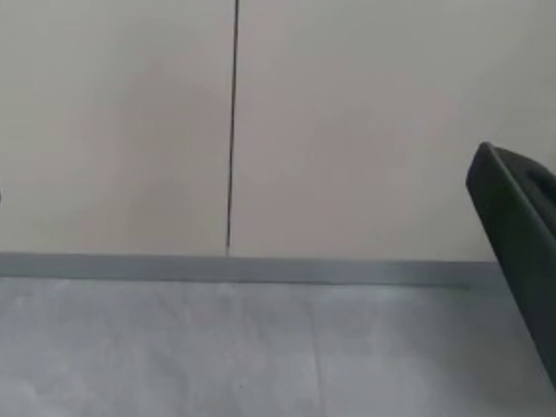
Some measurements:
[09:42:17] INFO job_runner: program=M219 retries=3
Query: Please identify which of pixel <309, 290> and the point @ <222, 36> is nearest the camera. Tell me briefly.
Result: The nearer one is the point @ <222, 36>.
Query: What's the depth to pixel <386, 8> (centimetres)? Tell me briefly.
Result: 62.4cm.
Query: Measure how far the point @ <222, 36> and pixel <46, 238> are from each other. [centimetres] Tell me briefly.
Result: 38.2cm
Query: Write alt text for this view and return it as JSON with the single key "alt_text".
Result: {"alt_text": "Pale panels split by a thin dark vertical line, with a grey strip along the bottom, a mottled grey surface below and a dark object at the right edge"}
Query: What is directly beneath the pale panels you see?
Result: A horizontal grey strip runs directly beneath the pale panels.
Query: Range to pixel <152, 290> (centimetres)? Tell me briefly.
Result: 94.8cm.
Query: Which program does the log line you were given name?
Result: The log line names program M219.
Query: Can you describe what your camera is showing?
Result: A pale, flat panelled surface with a dark vertical seam stands above a grey strip and a mottled grey floor-like surface, with a dark object poking in at the right edge.
